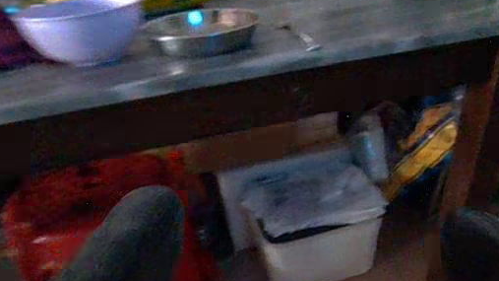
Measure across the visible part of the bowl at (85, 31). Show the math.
True size ~ 13.1 cm
Edges: (28, 41), (140, 22)
Size in pixels = sqrt((140 - 28)**2 + (41 - 22)**2) = 114 px
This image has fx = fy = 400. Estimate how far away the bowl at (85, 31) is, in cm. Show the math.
Depth = focal length * true size / size in pixels = 400 * 13.1 / 114 = 46.0 cm
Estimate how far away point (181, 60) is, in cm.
48.3
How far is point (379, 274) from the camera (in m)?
1.13
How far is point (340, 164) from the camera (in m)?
1.11
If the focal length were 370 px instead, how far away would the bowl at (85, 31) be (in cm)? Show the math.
Depth = focal length * true size / size in pixels = 370 * 13.1 / 114 = 42.5 cm
